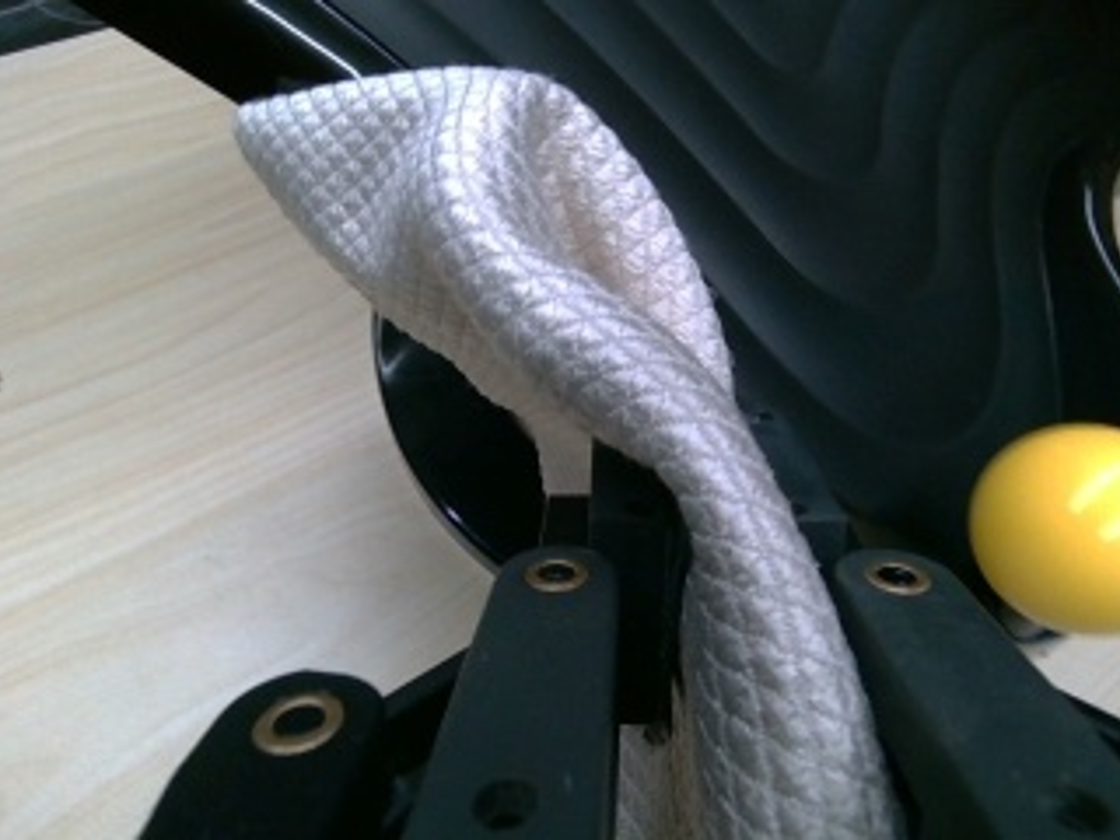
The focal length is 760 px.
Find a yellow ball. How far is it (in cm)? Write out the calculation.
Location: (1090, 526)
Opposite edges: (1090, 425), (1090, 635)
Apparent span = 635 - 425 = 210 px
True span ≈ 3.1 cm
Depth = focal length × true span / apparent span = 760 × 3.1 / 210 = 11.2 cm
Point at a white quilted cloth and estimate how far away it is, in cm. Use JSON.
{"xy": [614, 404], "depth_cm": 8.0}
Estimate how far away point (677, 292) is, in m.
0.097
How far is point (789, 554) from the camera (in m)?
0.074
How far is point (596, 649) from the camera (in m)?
0.065
